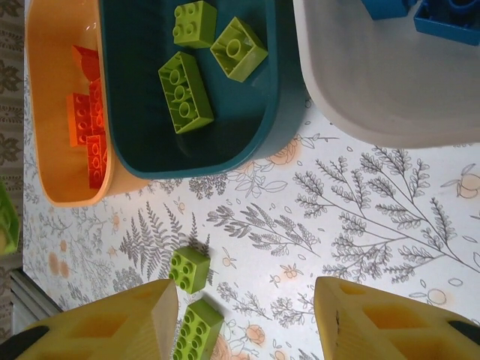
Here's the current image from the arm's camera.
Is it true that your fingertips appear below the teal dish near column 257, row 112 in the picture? Yes
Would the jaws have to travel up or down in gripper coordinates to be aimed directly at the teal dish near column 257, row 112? Up
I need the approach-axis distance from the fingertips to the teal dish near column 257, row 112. 16.4 centimeters
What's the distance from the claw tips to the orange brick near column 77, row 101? 35.1 centimeters
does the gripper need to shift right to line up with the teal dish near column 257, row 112 Yes
